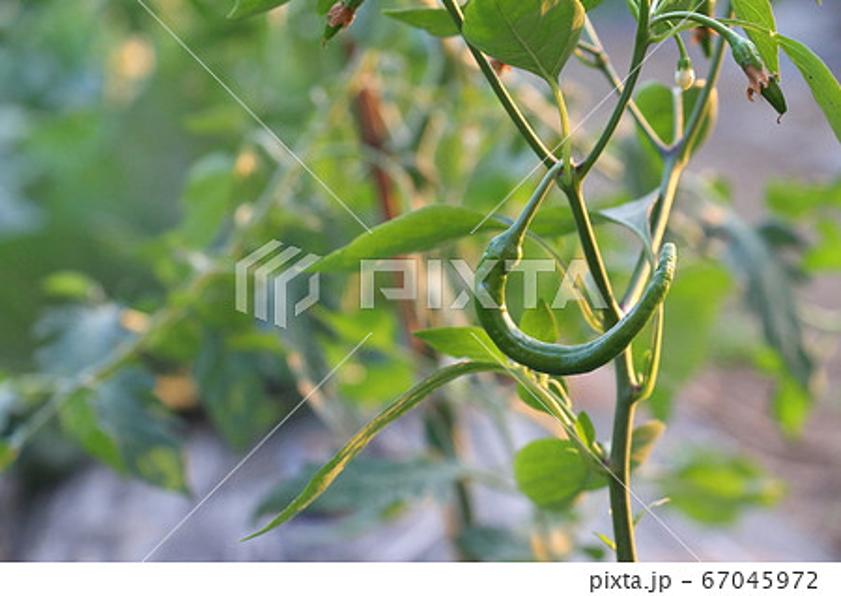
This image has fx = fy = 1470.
1. How far does the narrow pointed leaf @ (369, 436) extend at its longest?
1) 27 mm
2) 171 mm
3) 92 mm
4) 50 mm
3
2. How far apart, point to point, are the green leaf @ (432, 234) and the curved green chili pepper @ (544, 350)?
1) 167 mm
2) 96 mm
2
3. What's the overall length of the green leaf @ (432, 234)?
1) 21 mm
2) 88 mm
3) 44 mm
2
4. What's the minimum gripper opening that fits around the plant branch @ (625, 90)? A rough figure will do.
5 mm
5. Next, the distance between the plant branch @ (625, 90) and the narrow pointed leaf @ (369, 436).
1) 91 mm
2) 130 mm
2
